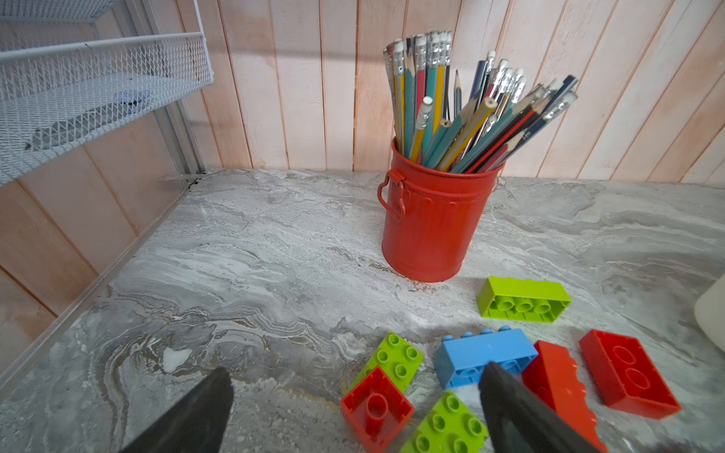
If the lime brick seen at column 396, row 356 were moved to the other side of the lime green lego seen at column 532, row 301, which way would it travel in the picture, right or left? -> right
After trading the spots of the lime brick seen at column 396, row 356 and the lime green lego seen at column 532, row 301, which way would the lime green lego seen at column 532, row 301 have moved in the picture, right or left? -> left
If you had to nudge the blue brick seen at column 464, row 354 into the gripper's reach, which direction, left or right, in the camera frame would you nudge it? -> left
